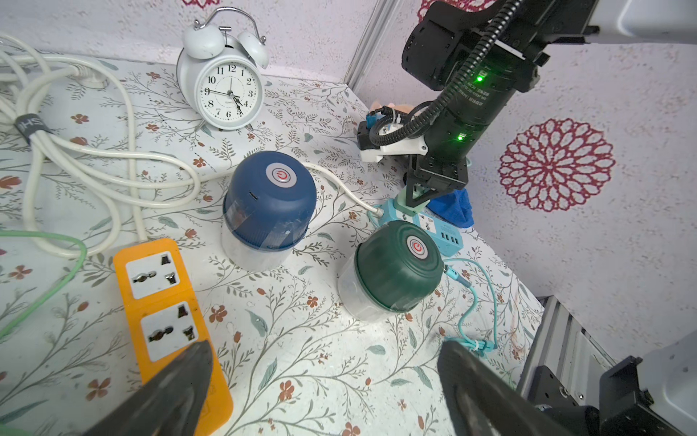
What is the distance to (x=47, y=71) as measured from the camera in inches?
10.99

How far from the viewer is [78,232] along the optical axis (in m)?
0.23

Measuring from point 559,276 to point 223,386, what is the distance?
2.143 ft

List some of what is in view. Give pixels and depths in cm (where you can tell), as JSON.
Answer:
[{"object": "teal cable", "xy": [495, 308]}, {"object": "orange power strip", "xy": [166, 302], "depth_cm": 20.6}]

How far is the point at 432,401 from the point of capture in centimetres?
28.2

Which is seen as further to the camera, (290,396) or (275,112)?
(275,112)

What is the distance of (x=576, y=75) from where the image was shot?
0.44 metres

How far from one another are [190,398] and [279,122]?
17.97 inches

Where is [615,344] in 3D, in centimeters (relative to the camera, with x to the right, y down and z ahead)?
(55.3, 23.3, 47.3)

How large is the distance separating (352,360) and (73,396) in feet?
0.76

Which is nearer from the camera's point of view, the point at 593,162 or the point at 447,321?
the point at 447,321

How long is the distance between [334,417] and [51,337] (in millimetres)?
244

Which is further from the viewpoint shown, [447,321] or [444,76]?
[447,321]

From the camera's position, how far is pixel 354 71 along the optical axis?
0.72m

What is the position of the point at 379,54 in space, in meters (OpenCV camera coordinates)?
(0.140, -0.444, 0.715)

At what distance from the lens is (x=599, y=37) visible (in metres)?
0.19

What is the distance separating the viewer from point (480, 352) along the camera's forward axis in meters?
0.35

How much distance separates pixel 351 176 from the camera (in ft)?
1.54
